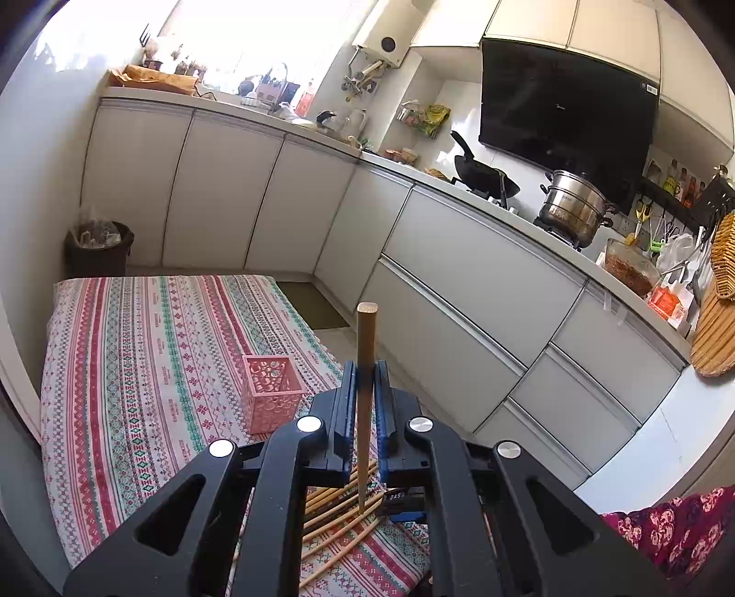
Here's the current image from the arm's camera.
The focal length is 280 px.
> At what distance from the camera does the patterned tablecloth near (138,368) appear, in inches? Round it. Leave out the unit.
13
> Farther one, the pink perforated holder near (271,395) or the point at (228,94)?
point at (228,94)
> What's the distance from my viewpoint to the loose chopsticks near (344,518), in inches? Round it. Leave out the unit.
12
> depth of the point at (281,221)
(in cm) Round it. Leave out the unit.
120
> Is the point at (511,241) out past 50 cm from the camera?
Yes
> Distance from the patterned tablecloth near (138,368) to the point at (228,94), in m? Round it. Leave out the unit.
1.46
